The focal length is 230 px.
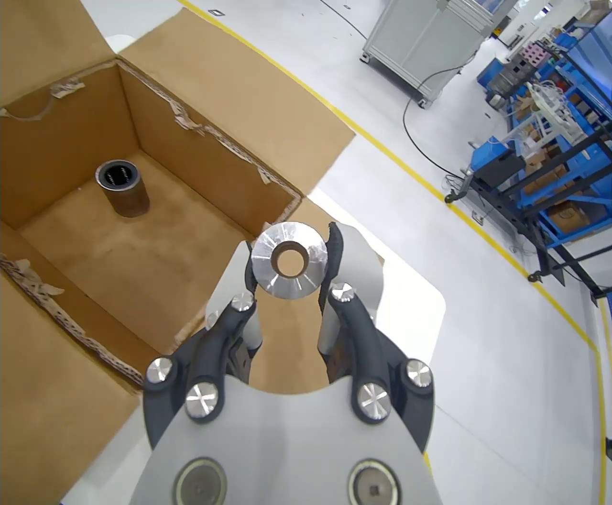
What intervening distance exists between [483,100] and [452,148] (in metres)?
2.49

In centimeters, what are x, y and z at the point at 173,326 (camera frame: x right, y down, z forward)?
(-16.3, 11.3, 29.9)

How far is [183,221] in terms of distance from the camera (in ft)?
1.19

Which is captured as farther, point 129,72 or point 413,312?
point 413,312

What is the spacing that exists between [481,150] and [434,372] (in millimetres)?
2384

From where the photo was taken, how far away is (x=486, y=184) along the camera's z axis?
1.76 meters

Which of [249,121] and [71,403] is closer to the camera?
[71,403]

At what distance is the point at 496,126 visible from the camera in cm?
317.1

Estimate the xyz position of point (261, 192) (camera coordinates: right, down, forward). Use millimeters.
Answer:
(-45, -64, 298)

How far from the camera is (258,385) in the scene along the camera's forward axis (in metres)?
0.17

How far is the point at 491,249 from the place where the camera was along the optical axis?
5.591ft

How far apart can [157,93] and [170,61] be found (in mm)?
47

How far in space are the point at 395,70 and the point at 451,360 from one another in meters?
2.82

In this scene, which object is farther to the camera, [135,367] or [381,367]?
[135,367]

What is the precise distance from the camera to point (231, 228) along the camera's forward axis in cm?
38.5

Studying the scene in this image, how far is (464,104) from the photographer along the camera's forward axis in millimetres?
3089

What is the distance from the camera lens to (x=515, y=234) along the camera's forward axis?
1.95m
